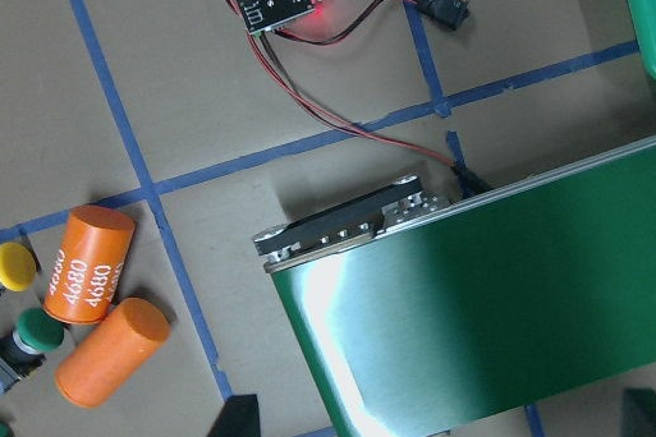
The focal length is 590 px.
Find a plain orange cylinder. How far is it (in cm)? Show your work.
Position in the image: (134, 331)
Edges: (91, 333), (131, 373)
Apparent size = √((131 − 91)² + (373 − 333)²) = 57 px
Actual size ≈ 4.5 cm
Distance = focal length × actual size ÷ apparent size = 590 × 4.5 ÷ 57 = 46.6 cm
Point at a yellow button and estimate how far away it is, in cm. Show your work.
Position in the image: (15, 267)
Edges: (14, 243), (14, 290)
Apparent size = 290 − 243 = 47 px
Actual size ≈ 3.7 cm
Distance = focal length × actual size ÷ apparent size = 590 × 3.7 ÷ 47 = 46.4 cm
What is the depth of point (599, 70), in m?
0.454
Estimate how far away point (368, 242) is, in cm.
39.8
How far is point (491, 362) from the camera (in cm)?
41.1
